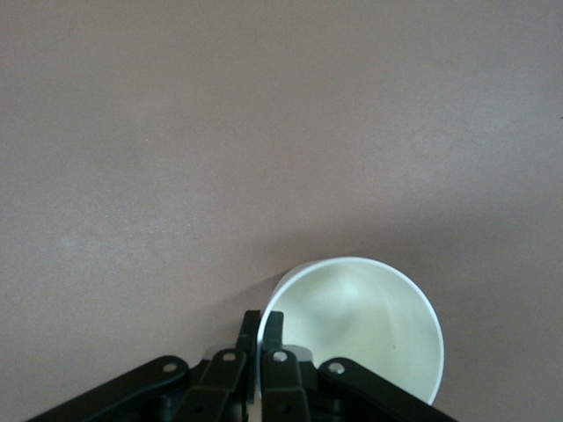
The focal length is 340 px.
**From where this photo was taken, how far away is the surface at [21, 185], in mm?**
210mm

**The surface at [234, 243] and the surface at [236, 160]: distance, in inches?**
2.1in

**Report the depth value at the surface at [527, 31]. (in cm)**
24.0cm

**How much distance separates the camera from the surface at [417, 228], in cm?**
22.3cm

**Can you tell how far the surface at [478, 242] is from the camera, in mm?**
224mm

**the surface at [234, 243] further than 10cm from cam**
yes

